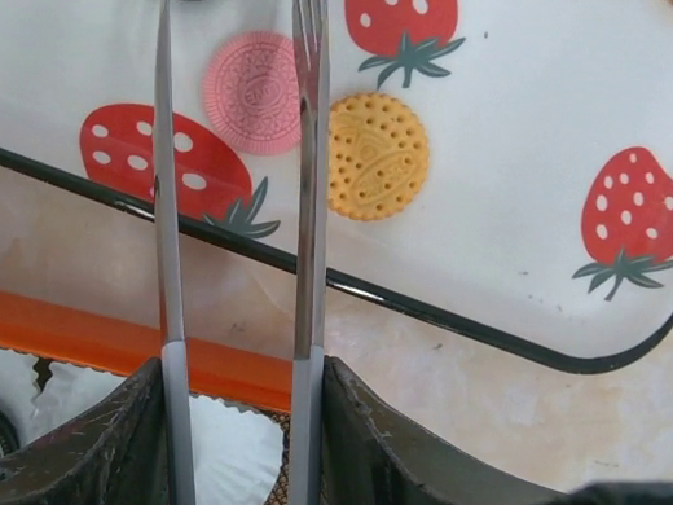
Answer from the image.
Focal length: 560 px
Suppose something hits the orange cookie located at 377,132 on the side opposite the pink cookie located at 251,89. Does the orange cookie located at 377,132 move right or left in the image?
left

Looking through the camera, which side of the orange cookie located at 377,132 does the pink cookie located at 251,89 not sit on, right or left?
right

